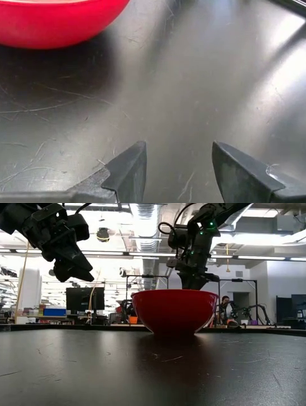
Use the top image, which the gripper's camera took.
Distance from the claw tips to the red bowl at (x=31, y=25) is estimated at 17.0 cm.
